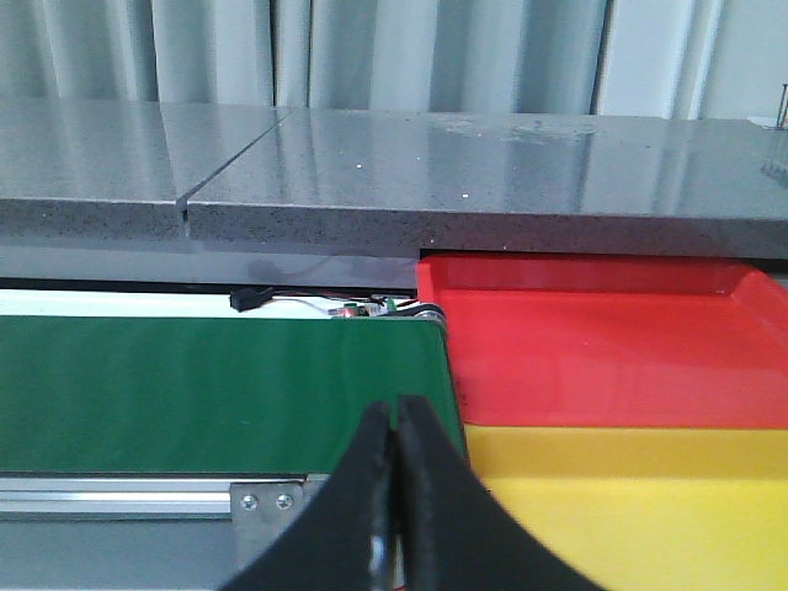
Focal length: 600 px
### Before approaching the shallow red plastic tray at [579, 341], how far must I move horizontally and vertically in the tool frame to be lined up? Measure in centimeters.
15.6 cm to the right, then 16.1 cm down

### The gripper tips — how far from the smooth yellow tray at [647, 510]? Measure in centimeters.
29.5 cm

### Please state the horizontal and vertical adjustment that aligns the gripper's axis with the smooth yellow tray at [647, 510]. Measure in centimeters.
14.4 cm to the right, then 17.7 cm down

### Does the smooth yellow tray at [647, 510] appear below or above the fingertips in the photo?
below

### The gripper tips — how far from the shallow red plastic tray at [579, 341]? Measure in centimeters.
43.6 cm

